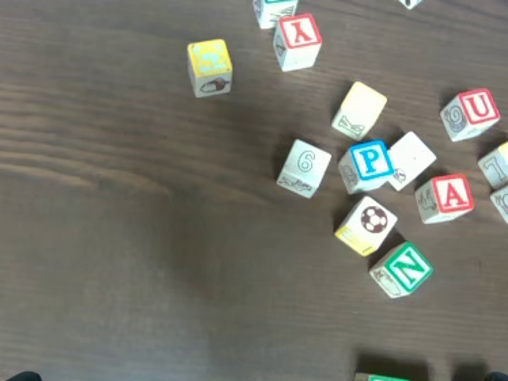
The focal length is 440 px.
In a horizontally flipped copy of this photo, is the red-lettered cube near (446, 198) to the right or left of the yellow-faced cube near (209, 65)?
Left.
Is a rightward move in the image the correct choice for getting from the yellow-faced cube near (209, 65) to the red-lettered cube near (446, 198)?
Yes.
